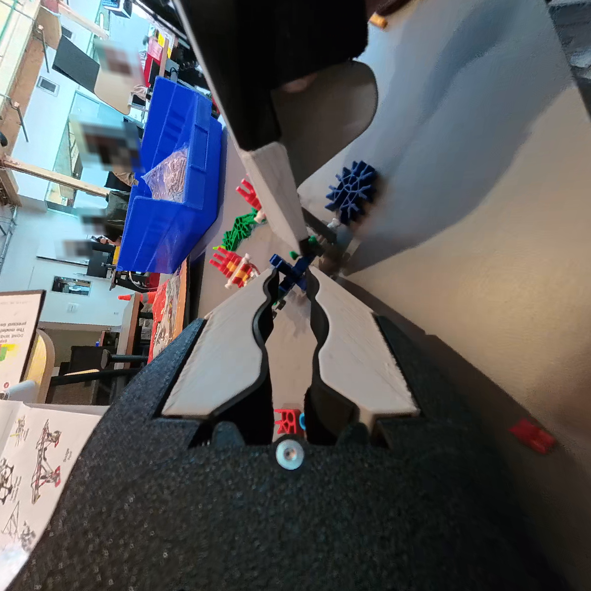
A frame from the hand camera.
Input: Is pixel (x=564, y=162) or is the blue snowflake connector seen at (x=289, y=271) the farther one from the camera?
Output: blue snowflake connector seen at (x=289, y=271)
Input: From this vantage point, how far off is the grey table seen at (x=480, y=256)? [centimetres] Just the number.
Output: 9.9
Input: What is the direct line distance between the grey table seen at (x=480, y=256) and the blue snowflake connector seen at (x=289, y=271)? [centimetres] Just the number.
Output: 9.1
Input: distance from camera to the blue bin seen at (x=172, y=178)? [centimetres] Just the number.
Output: 42.7
